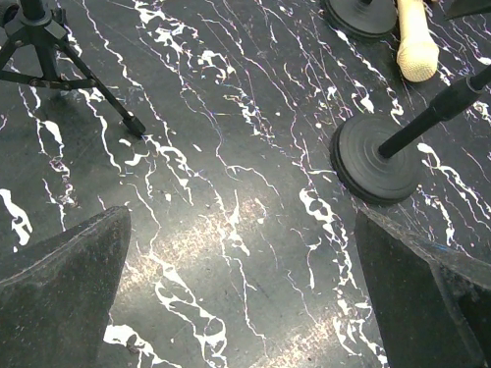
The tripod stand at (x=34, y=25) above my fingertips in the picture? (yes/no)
Yes.
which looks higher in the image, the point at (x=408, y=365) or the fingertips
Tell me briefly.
The fingertips are higher in the image.
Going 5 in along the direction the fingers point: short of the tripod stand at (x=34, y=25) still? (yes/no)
yes
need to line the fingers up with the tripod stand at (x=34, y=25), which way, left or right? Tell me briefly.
Aligning the TCP with the tripod stand at (x=34, y=25) requires a shift to the left.
